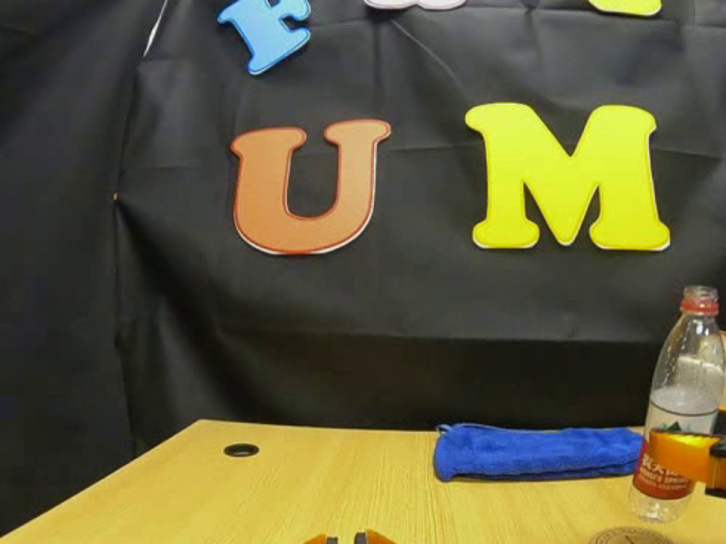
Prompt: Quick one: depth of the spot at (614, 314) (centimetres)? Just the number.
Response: 68.5

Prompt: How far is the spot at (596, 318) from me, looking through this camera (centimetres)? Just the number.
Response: 69.1

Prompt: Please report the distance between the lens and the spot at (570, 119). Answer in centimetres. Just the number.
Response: 74.7

